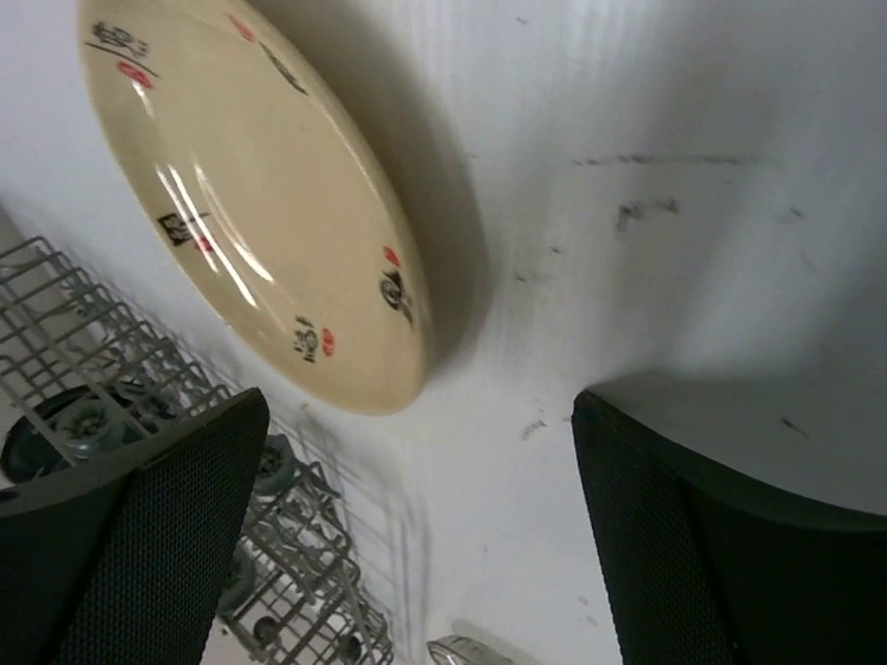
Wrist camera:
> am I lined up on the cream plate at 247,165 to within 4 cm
no
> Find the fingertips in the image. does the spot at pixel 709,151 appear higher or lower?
higher
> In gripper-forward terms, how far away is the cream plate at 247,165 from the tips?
7.1 cm
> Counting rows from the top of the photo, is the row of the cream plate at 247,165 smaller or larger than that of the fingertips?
smaller
